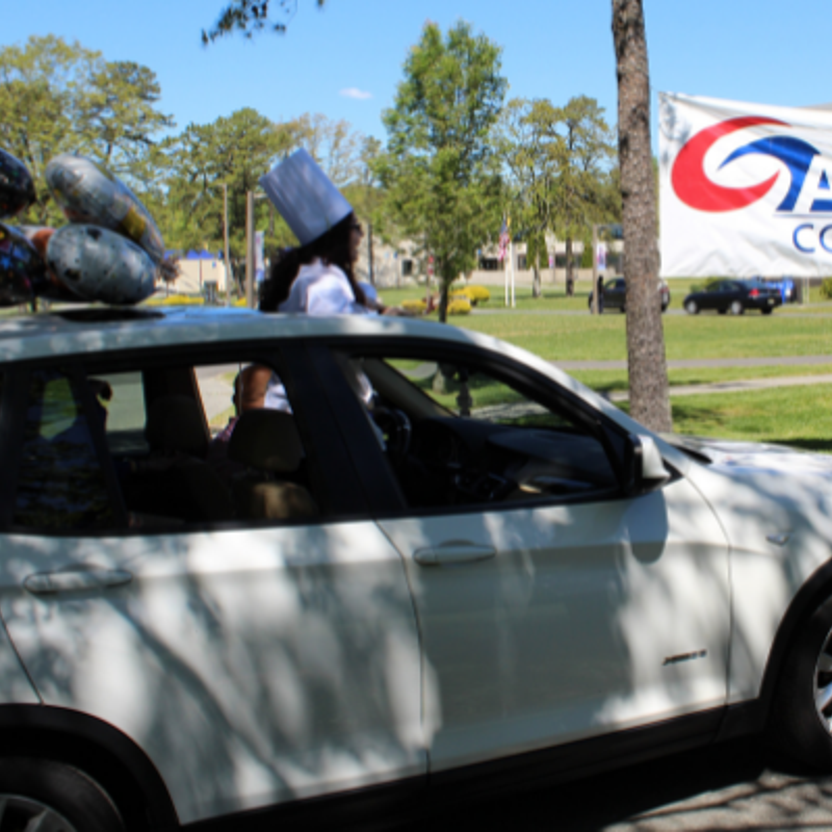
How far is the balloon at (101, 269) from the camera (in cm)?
394.9
